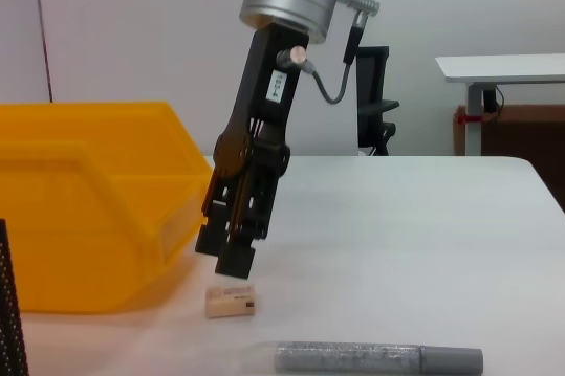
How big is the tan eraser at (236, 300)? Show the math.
Real size ≈ 3.1 cm
Edge pixels: (206, 303), (255, 299)
Size in the image = √((255 - 206)² + (303 - 299)²) = 49 px
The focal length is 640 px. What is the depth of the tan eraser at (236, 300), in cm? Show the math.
Distance from the camera = focal length × real size / size in the image = 640 × 3.1 / 49 = 40.5 cm
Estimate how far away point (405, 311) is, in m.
0.41
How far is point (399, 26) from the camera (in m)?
2.72
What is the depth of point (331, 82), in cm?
81.3
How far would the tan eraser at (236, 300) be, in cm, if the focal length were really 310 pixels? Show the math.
Distance from the camera = focal length × real size / size in the image = 310 × 3.1 / 49 = 19.6 cm
